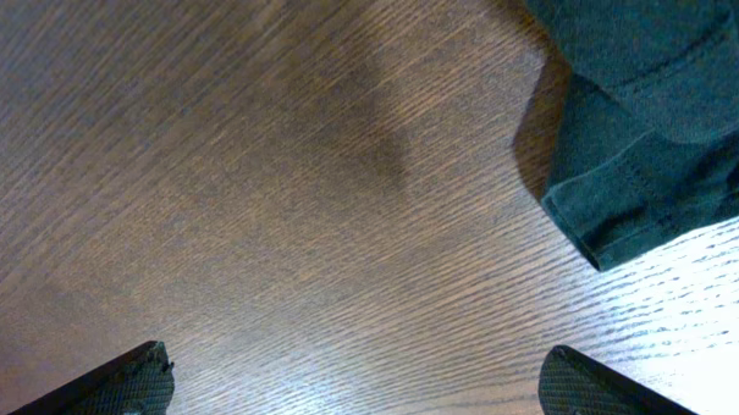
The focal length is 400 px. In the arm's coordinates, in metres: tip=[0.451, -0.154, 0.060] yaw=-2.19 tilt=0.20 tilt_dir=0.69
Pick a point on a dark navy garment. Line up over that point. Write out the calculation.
Dark navy garment: pixel (652, 122)
Spot straight below the gripper: (387, 247)
Gap right in the image ≈ 0.069 m
Gap up in the image ≈ 0.054 m
Image right, in the arm's axes = (cos(yaw), sin(yaw)) = (cos(-2.19), sin(-2.19)) = (-0.580, -0.814)
Image up, in the arm's axes = (-sin(yaw), cos(yaw)) = (0.814, -0.580)
Move = gap right * image right + gap up * image up = 0.069 * (-0.580, -0.814) + 0.054 * (0.814, -0.580) = (0.004, -0.087) m
Target = tip + move = (0.451, -0.154) + (0.004, -0.087) = (0.455, -0.241) m
Length of the move = sqrt(0.004^2 + (-0.087)^2) = 0.087 m
Lined up before the move (within 0.02 m)? 0.087 >= 0.02, so no
